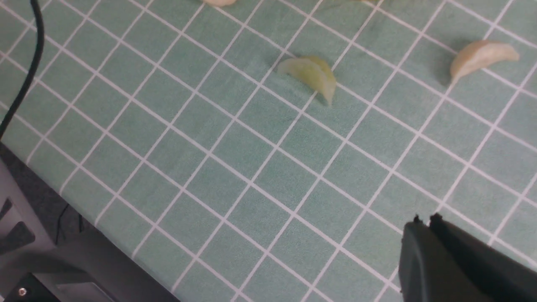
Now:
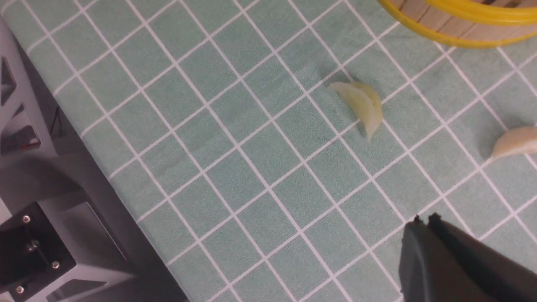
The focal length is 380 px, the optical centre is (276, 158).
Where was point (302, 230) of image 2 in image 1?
[295, 212]
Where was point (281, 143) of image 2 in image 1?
[249, 136]
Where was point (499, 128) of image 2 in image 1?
[449, 54]
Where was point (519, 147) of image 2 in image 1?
[470, 59]
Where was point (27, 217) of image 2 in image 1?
[22, 289]
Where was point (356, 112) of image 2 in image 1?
[310, 84]
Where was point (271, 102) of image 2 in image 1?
[229, 103]
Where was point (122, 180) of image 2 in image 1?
[107, 221]
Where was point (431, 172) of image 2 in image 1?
[400, 115]
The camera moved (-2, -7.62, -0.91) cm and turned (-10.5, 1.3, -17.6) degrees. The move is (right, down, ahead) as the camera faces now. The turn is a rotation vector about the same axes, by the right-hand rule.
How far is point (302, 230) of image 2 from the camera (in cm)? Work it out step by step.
In image 1: (295, 212)
Lens distortion: small
Without the rotation = (295, 212) rotated by (10.5, -1.3, 17.6) degrees = (280, 145)
Parallax in y = 145 - 230 = -85 px
Pixels from centre = 145 - 158 = -13 px
Depth = (focal length * move down - pixels from centre * move ahead) / parallax = (380 * (-7.62) - (-13) * (-0.91)) / (-85) = (-2895.6 - 11.83) / (-85) = -2907.43 / (-85) = 34.2 cm
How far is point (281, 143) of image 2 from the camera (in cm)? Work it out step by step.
In image 1: (249, 136)
Lens distortion: small
Without the rotation = (249, 136) rotated by (10.5, -1.3, 17.6) degrees = (259, 57)
Parallax in y = 57 - 143 = -86 px
Pixels from centre = 57 - 158 = -101 px
Depth = (focal length * move down - pixels from centre * move ahead) / parallax = (380 * (-7.62) - (-101) * (-0.91)) / (-86) = (-2895.6 - 91.91) / (-86) = -2987.51 / (-86) = 34.7 cm
